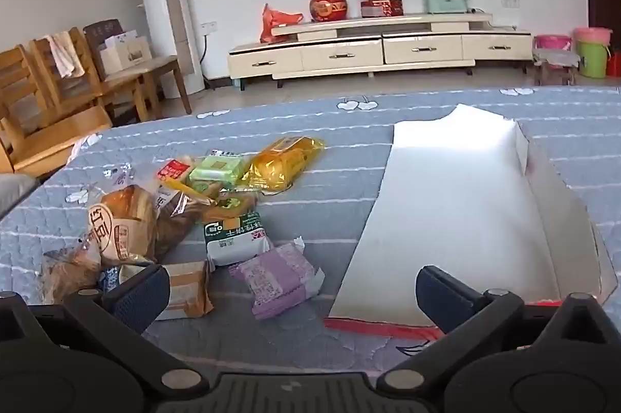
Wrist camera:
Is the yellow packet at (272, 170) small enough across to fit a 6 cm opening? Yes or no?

Yes

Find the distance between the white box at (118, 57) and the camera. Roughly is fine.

213 cm, roughly.

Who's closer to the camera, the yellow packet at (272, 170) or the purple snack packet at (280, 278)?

The purple snack packet is in front.

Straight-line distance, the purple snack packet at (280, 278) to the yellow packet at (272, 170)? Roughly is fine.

Around 16 cm, point to point.

